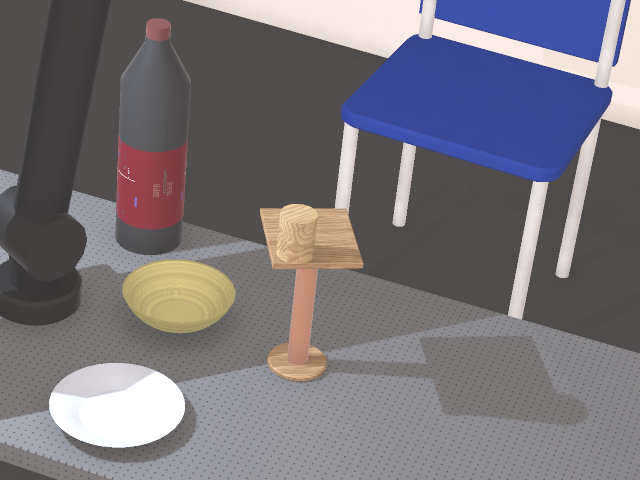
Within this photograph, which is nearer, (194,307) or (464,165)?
(194,307)

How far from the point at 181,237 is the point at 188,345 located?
9.05 inches

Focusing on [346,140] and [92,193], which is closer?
[346,140]

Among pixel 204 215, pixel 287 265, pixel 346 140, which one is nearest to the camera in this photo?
pixel 287 265

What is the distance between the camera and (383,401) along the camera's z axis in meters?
1.999

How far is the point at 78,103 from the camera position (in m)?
1.951

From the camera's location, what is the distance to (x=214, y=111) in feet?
13.513

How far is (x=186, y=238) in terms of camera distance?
2254 mm

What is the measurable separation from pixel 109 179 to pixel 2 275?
173.7cm

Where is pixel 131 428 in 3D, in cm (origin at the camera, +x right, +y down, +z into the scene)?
(-21.1, 21.1, 190.7)

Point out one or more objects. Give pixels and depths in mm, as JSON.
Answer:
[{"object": "plate", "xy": [117, 405], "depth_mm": 1939}, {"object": "cylinder", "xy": [297, 233], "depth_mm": 1869}]

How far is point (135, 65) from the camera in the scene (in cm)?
209.4

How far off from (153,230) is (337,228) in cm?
32.9

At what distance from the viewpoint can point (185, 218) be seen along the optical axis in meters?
3.700

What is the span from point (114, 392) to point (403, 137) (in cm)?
133.3

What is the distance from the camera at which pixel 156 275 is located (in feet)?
6.986

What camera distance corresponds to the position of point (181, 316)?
6.880 ft

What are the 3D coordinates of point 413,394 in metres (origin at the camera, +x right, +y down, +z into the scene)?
(0.111, 0.183, 2.015)
